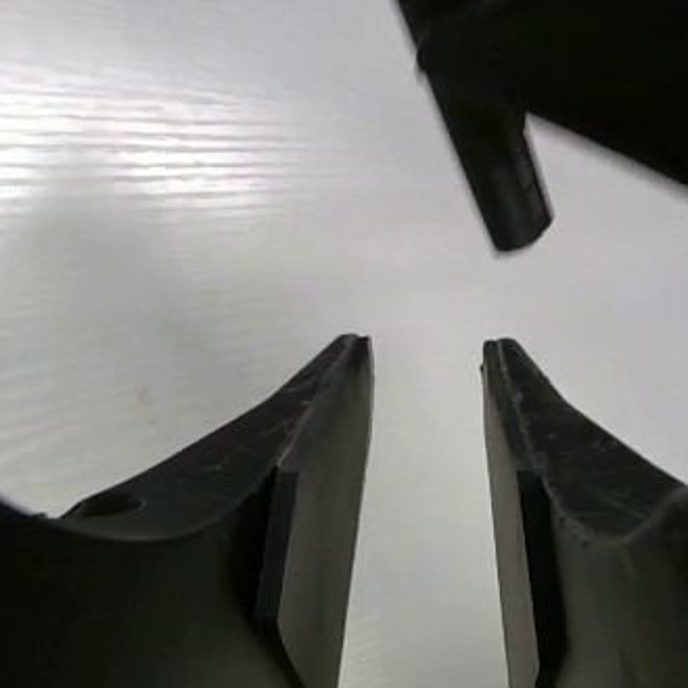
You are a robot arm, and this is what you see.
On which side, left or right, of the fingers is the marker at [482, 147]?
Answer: right
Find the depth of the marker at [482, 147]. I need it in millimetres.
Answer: 189
